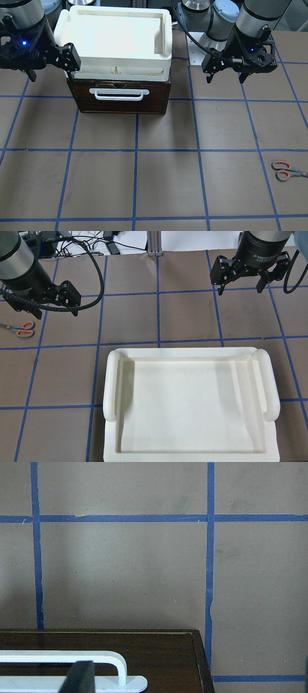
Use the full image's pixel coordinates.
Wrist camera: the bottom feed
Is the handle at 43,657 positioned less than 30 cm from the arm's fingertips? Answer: yep
